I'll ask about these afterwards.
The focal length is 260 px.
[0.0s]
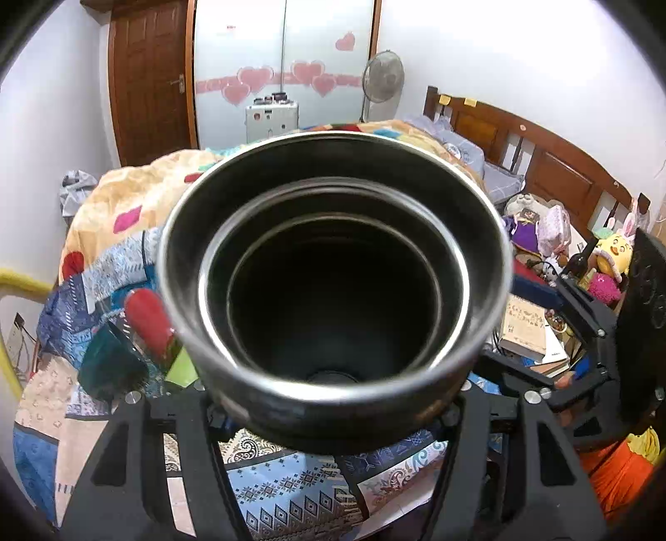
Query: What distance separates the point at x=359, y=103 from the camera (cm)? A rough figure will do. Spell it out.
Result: one hundred ninety-five centimetres
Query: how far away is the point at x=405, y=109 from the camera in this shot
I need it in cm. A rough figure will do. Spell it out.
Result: one hundred sixty-three centimetres
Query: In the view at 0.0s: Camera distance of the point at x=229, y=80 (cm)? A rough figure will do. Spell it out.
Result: one hundred forty-four centimetres
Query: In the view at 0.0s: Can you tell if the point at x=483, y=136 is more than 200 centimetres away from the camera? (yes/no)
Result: no
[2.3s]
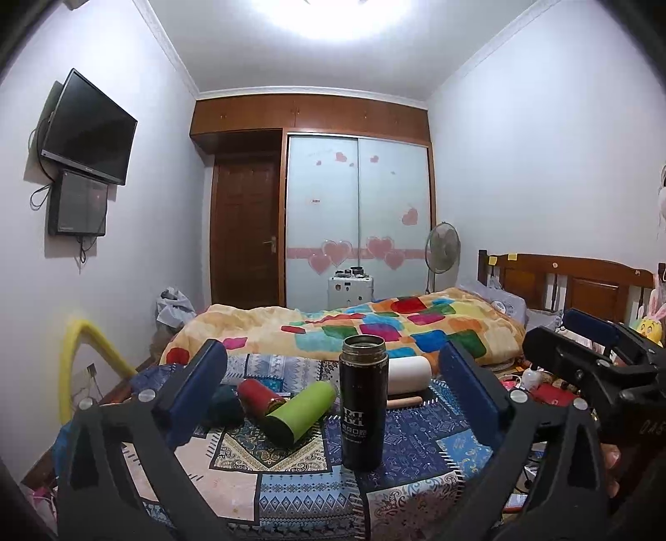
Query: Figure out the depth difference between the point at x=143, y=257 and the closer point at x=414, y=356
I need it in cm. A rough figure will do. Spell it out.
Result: ninety-six centimetres
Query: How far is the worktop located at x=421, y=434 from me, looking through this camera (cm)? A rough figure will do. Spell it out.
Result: thirty-seven centimetres
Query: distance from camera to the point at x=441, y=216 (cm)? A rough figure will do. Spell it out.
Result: two hundred thirty-eight centimetres
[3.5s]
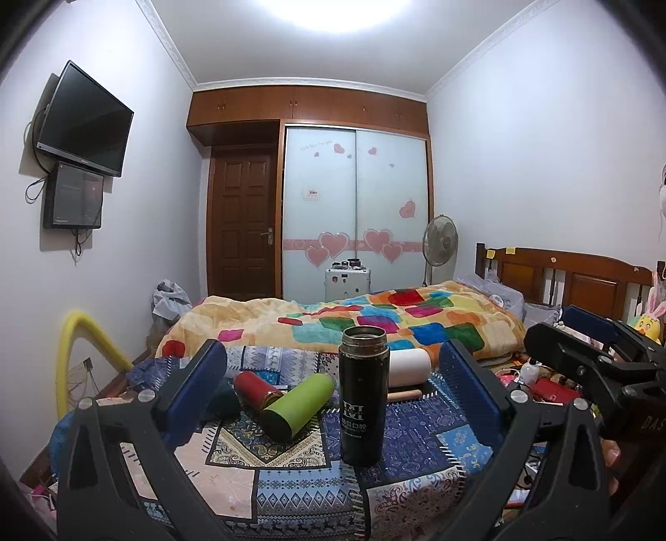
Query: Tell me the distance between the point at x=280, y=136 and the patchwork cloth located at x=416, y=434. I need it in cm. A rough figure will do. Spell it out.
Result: two hundred forty-eight centimetres
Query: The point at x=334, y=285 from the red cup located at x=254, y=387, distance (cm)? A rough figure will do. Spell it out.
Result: one hundred sixty-three centimetres
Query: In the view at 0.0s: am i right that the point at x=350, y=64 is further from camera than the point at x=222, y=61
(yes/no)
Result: yes
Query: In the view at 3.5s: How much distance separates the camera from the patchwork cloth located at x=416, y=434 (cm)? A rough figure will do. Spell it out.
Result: thirty-five centimetres
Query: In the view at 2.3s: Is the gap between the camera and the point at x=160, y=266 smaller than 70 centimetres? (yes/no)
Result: no
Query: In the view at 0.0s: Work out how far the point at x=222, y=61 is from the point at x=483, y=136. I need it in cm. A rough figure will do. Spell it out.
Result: one hundred eighty-six centimetres
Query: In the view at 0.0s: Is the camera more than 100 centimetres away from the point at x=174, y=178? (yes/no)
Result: no
